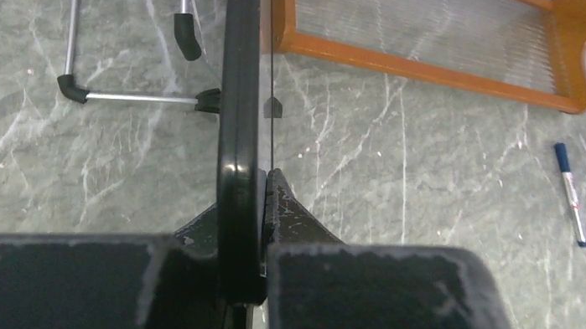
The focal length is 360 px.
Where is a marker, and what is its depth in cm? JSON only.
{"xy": [570, 194], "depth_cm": 49.2}
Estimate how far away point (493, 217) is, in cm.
42.5
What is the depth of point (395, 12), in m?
0.441
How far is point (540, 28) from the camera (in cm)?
57.6
